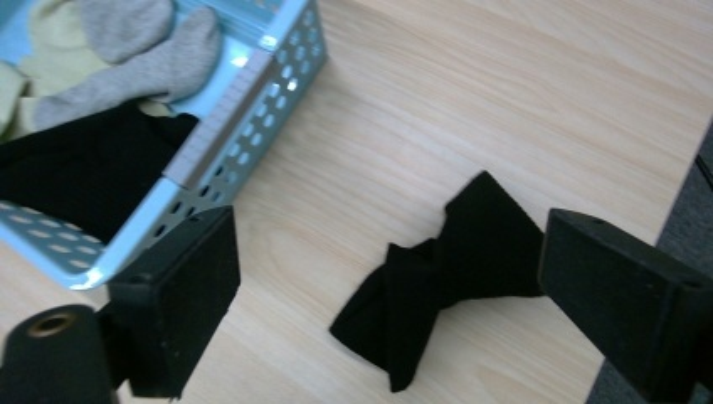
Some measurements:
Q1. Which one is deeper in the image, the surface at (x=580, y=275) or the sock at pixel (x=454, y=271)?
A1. the sock at pixel (x=454, y=271)

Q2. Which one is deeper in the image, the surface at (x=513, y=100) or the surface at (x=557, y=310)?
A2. the surface at (x=513, y=100)

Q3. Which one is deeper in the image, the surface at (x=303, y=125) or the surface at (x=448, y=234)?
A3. the surface at (x=303, y=125)

